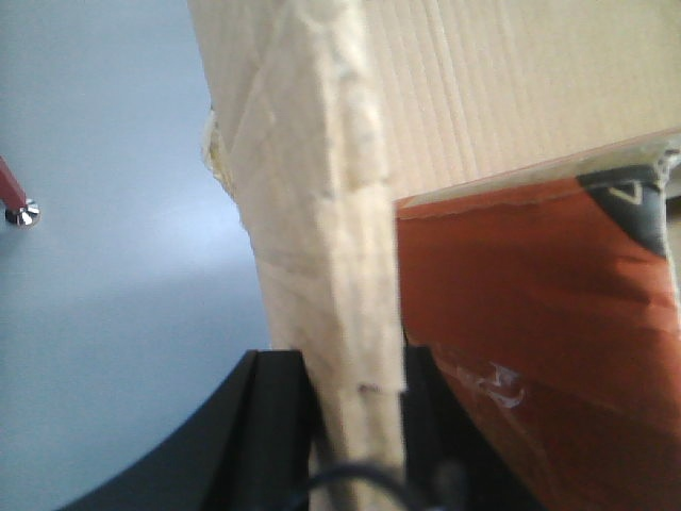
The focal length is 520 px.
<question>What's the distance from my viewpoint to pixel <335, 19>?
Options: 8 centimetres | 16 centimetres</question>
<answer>8 centimetres</answer>
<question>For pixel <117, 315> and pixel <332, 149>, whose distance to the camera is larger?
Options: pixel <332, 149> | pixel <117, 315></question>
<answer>pixel <117, 315></answer>
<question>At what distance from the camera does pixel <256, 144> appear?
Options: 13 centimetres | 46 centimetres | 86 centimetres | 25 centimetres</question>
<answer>13 centimetres</answer>
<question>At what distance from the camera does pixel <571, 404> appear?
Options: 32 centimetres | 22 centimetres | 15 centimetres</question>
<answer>15 centimetres</answer>
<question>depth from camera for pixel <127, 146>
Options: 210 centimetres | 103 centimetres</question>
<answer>103 centimetres</answer>
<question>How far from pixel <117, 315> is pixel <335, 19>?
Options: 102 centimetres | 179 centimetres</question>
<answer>102 centimetres</answer>
